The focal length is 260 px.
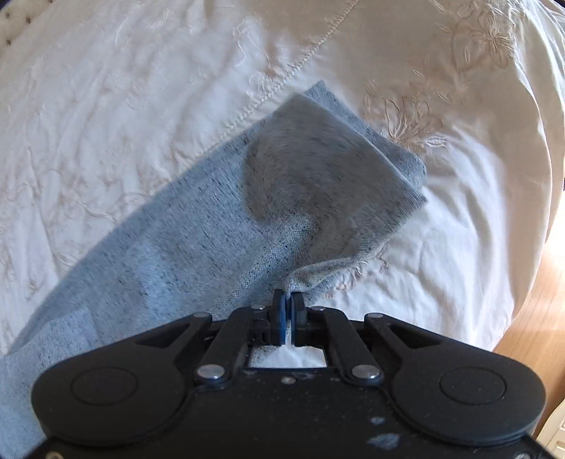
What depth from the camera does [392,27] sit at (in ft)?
0.633

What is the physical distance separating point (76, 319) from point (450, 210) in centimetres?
36.1

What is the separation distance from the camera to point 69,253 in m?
0.212

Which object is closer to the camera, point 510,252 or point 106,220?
point 510,252

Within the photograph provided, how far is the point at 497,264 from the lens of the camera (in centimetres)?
18.2

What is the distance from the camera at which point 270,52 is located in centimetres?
24.5

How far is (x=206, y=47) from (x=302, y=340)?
1.128 ft

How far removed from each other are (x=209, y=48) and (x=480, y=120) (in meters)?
0.321

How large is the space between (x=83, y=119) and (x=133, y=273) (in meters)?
0.255

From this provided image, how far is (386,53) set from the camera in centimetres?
20.9

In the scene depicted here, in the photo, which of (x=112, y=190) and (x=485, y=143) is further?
(x=112, y=190)

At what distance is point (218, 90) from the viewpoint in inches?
9.39

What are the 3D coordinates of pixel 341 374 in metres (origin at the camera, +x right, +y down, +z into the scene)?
(0.012, 0.033, 0.057)

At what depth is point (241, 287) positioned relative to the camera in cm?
17.9

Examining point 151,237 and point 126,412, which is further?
point 151,237

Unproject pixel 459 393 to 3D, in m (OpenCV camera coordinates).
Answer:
(0.039, 0.036, 0.043)

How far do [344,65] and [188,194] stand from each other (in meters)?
0.200

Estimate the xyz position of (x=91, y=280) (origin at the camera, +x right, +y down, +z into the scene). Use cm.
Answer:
(-19.2, 4.2, 20.0)

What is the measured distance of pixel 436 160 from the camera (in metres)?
0.197

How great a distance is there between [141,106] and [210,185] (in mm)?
159

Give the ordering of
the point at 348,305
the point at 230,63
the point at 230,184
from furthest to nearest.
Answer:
the point at 230,63 → the point at 230,184 → the point at 348,305

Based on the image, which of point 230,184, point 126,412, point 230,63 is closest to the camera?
point 126,412

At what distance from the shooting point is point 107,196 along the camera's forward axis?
0.736 ft
